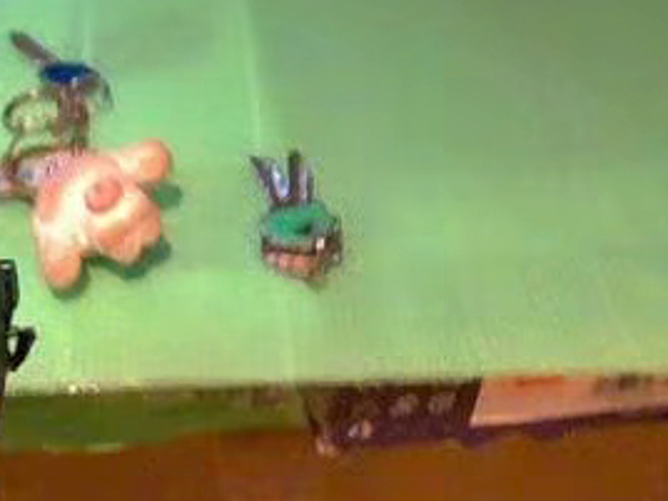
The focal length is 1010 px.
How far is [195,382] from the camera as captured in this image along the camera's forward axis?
26.8 cm

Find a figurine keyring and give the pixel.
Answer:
(73,185)

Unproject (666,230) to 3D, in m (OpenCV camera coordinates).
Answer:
(0.105, -0.007, 0.322)

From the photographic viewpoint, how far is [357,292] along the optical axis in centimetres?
29.2

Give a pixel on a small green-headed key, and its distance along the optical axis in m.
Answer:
(297, 223), 0.302 m

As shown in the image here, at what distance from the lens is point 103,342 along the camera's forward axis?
10.71 inches

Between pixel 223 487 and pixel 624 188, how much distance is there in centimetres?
17.7

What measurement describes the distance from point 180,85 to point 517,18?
137 mm

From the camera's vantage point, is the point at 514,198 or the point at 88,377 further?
the point at 514,198

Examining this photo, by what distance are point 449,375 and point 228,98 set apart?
0.126 metres

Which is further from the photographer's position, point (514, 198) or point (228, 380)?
point (514, 198)

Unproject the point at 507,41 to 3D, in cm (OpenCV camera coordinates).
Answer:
(6.5, -7.9, 37.9)

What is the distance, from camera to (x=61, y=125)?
0.324 meters

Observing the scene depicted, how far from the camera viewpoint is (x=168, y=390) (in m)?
0.268

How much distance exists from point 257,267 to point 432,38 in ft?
0.433

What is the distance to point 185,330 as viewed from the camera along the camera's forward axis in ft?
0.908

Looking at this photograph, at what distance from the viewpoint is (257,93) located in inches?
13.56

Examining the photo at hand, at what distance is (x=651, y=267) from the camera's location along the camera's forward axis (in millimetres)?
311
